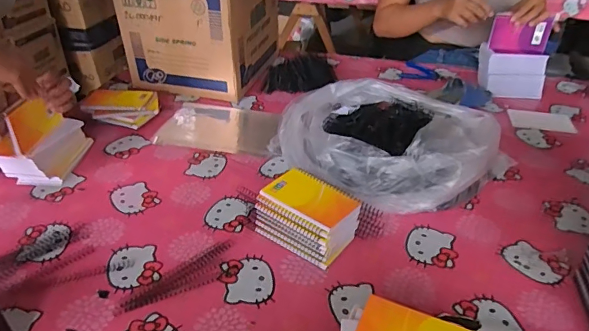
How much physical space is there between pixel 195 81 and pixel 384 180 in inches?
22.58

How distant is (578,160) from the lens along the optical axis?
34.83 inches

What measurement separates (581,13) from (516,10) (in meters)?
1.278

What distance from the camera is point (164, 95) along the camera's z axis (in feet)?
3.482

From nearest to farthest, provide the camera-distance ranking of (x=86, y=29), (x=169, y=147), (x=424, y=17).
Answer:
(x=169, y=147)
(x=424, y=17)
(x=86, y=29)

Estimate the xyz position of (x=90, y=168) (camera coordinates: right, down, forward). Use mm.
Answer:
(-385, 5, 837)

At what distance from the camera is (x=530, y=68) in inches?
42.21

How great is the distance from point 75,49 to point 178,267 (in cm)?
233.0

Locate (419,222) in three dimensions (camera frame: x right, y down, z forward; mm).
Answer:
(202, 92, 716)

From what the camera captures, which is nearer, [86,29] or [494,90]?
[494,90]

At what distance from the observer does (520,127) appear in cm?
98.8

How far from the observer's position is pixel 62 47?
8.067 ft

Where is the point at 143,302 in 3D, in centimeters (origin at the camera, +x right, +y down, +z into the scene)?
(-19.7, 18.0, 58.0)

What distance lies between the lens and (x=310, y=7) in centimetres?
229.7

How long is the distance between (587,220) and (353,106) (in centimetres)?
46.0

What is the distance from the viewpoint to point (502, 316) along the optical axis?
569 mm

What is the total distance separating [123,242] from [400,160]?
0.452m

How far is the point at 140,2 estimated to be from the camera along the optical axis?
3.257 feet

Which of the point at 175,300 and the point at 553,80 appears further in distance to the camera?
the point at 553,80

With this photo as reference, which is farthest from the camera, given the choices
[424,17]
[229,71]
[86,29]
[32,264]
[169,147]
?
[86,29]

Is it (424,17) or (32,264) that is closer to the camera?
(32,264)

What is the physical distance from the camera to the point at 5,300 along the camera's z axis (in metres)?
0.574

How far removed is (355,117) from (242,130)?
409mm
